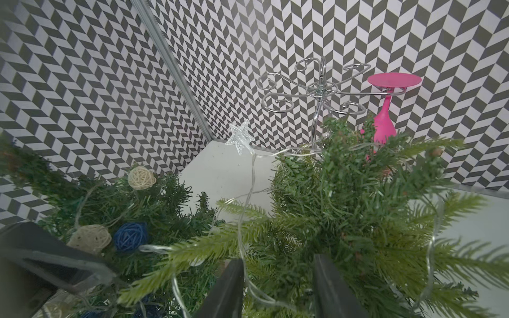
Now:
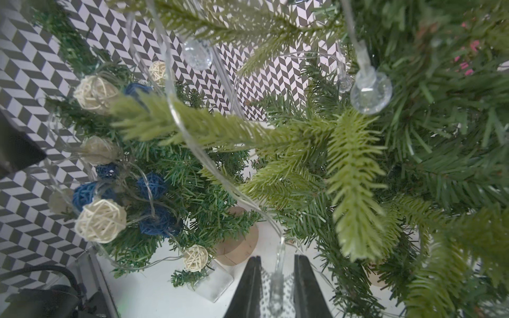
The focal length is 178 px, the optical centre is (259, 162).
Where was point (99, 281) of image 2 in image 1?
out of view
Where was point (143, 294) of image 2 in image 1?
out of view
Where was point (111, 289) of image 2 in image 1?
out of view
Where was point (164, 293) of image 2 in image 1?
out of view
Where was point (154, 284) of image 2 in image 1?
out of view
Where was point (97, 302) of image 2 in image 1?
out of view
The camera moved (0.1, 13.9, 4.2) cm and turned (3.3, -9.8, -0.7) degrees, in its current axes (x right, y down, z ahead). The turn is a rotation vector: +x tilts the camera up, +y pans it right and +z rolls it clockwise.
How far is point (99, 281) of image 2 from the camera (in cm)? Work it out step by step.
Same point in image 1: out of view, so can't triangulate
Depth ≈ 41.5 cm
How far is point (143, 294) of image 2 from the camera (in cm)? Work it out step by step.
Same point in image 1: out of view, so can't triangulate
Depth ≈ 36.4 cm
